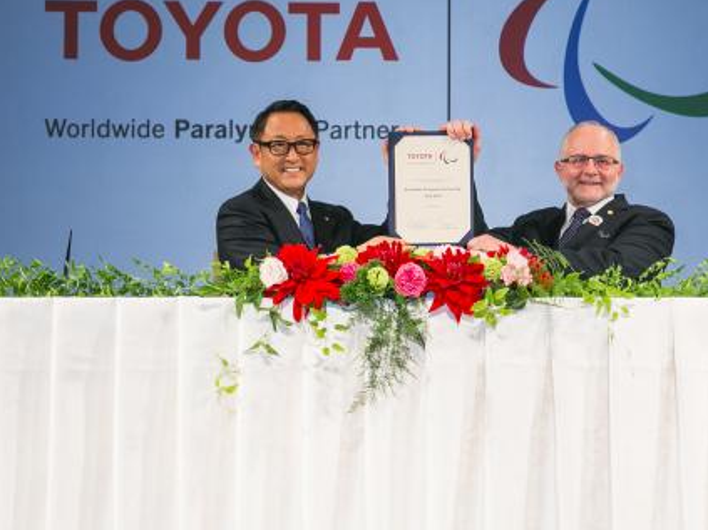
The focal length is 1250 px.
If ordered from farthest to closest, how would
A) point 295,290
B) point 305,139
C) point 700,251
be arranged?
point 700,251
point 305,139
point 295,290

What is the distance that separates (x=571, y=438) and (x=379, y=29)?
3.02 m

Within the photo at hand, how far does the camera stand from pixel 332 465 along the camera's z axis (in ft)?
10.9

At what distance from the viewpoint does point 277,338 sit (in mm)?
3348

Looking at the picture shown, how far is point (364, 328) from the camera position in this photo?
333cm

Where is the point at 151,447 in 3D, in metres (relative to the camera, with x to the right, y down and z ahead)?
(-0.53, 0.48, 3.37)

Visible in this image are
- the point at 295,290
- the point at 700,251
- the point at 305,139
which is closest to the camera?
the point at 295,290

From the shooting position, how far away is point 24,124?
5.91 meters

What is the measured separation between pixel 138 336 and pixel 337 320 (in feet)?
1.75

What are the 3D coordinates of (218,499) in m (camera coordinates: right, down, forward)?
(-0.36, 0.62, 3.35)

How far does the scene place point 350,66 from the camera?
5.86 metres

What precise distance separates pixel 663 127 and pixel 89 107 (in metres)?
2.67

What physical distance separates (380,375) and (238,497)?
49cm

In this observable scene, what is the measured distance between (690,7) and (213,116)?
2287 mm

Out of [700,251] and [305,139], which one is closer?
[305,139]

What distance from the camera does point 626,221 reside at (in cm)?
445

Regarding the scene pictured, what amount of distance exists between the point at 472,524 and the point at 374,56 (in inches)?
120

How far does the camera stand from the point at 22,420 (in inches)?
134

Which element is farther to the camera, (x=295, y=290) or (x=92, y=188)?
(x=92, y=188)

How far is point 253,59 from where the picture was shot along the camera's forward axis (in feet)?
19.3

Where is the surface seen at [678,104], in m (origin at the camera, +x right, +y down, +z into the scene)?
(1.52, -0.75, 5.76)

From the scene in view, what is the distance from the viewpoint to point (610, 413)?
10.9 feet
